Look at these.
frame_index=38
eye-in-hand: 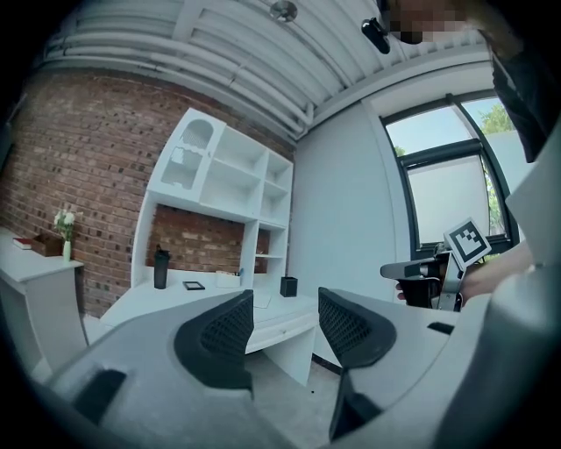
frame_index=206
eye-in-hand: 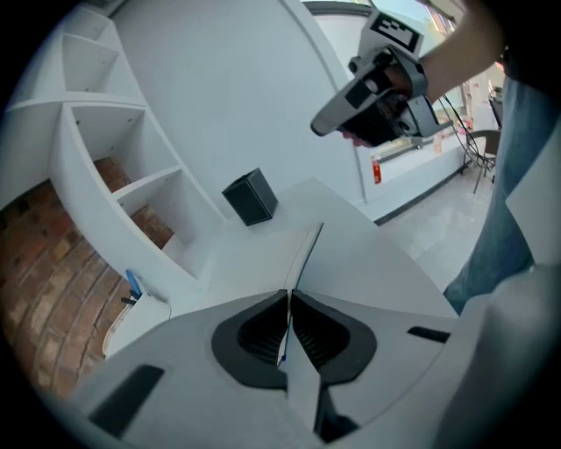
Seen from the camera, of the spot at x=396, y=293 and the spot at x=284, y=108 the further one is the spot at x=284, y=108.
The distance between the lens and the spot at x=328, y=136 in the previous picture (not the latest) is 5 feet.
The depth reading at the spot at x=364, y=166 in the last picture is 2 feet.
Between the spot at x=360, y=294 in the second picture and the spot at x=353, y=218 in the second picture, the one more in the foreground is the spot at x=360, y=294 in the second picture.
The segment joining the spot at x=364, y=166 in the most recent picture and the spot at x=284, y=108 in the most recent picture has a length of 2 feet.
